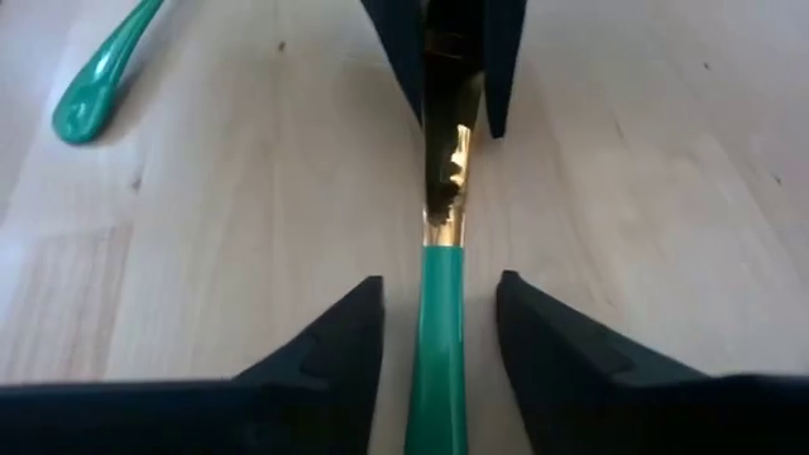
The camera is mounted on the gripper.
The left/right displacement of the slim green handle at x=443, y=315 relative to the tool tip is 0.1 cm to the left.
The estimated depth of the slim green handle at x=443, y=315 from the camera is 10.2 cm.
